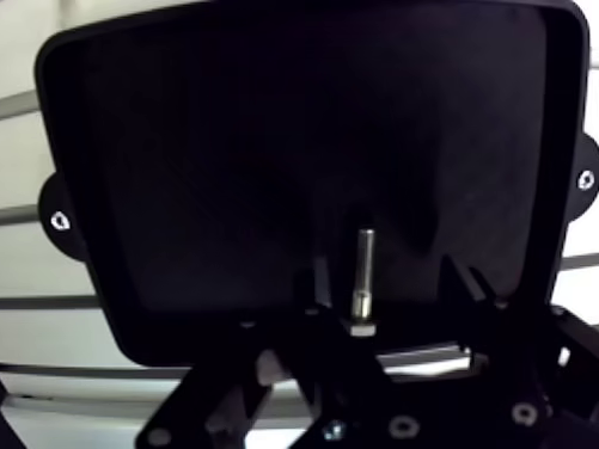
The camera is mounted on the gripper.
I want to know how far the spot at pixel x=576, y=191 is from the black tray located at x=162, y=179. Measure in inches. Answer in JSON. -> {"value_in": 6.7}
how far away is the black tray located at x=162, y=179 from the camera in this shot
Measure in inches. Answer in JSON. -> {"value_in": 6.6}
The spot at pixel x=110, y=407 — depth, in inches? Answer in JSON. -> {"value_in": 9.5}
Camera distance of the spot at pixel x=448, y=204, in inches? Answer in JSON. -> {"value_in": 7.0}
